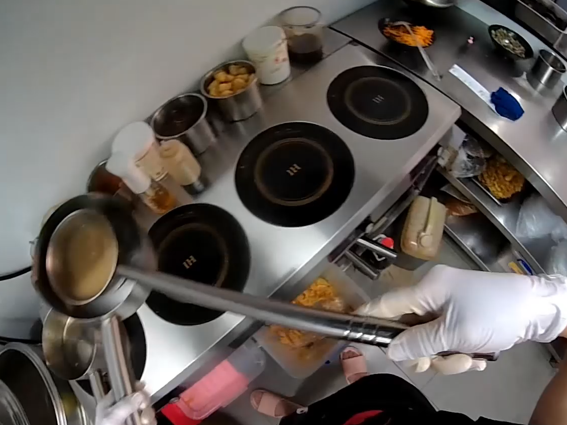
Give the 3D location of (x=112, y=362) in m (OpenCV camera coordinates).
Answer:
(-0.230, 0.201, 0.336)

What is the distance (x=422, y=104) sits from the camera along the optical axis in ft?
2.512

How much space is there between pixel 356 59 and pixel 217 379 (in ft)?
3.554

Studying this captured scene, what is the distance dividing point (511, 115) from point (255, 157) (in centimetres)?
78.8

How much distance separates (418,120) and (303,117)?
31.3cm

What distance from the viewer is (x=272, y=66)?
782mm

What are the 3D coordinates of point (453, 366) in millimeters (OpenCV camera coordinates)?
(119, 104, 172)

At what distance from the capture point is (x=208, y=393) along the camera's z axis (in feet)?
2.564

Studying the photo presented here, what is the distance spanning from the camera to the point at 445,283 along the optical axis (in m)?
0.178

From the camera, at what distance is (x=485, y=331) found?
5.84 inches

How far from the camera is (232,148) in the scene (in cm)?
86.0

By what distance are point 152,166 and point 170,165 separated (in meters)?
0.158

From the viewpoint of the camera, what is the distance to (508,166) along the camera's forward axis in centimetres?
82.8

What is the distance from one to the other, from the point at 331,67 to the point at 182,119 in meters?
0.477

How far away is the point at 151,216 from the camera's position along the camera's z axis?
2.345ft

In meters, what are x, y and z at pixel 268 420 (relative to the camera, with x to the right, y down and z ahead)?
(-0.059, 0.934, 1.169)

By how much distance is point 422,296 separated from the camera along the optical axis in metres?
0.187

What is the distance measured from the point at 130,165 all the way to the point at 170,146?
3.92 inches
